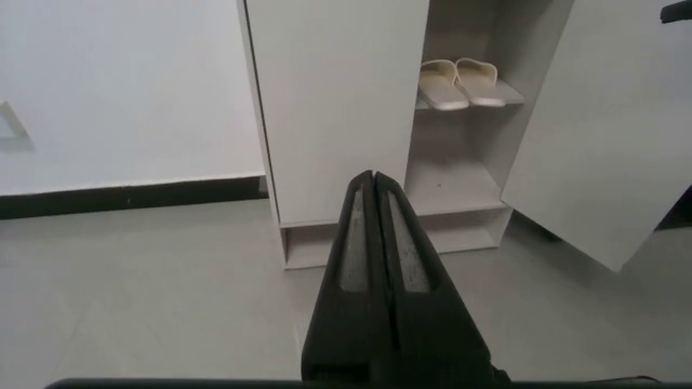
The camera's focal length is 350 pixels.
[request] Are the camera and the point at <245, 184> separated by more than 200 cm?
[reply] no
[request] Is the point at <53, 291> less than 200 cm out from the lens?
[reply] yes
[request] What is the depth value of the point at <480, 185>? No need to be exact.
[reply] around 81 cm
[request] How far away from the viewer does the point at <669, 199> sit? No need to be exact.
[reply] around 51 cm
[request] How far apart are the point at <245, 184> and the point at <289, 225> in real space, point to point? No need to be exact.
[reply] around 31 cm
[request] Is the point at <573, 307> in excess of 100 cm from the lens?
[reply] no
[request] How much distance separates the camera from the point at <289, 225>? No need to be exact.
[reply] around 69 cm
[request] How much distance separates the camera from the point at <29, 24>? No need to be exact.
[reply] around 65 cm
